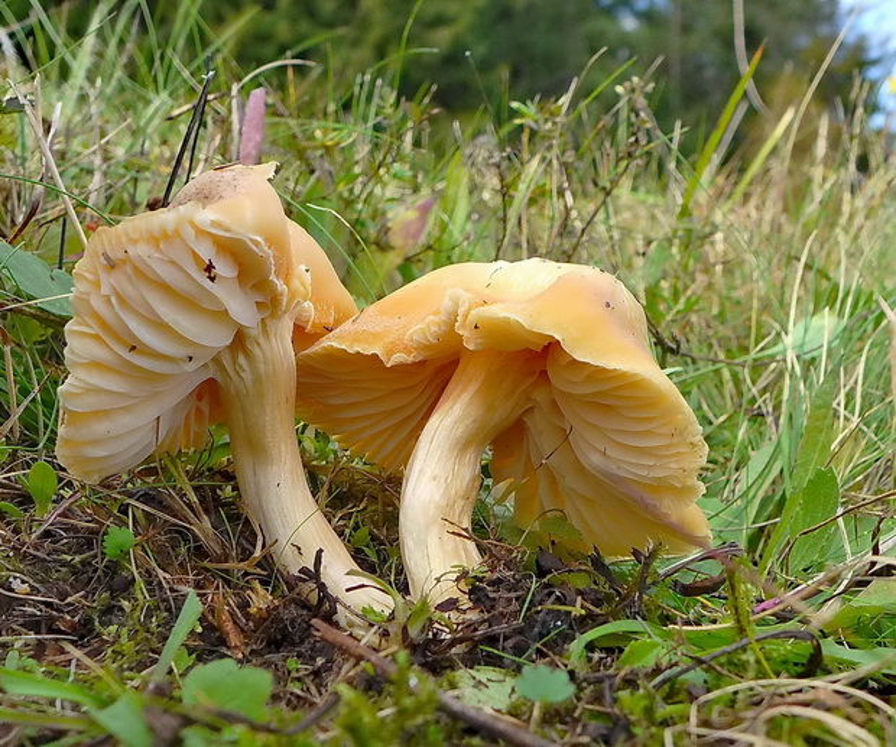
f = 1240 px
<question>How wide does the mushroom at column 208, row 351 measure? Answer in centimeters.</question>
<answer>4.6 centimeters</answer>
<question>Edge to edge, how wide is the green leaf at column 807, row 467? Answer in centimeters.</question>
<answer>0.8 centimeters</answer>
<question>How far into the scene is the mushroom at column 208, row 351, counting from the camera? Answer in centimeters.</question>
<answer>19.0 centimeters</answer>
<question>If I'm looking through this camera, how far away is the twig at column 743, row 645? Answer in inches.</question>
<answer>6.7 inches</answer>
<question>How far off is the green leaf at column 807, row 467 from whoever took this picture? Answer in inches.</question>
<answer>9.3 inches</answer>
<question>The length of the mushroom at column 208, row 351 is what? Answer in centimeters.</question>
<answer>6.7 centimeters</answer>
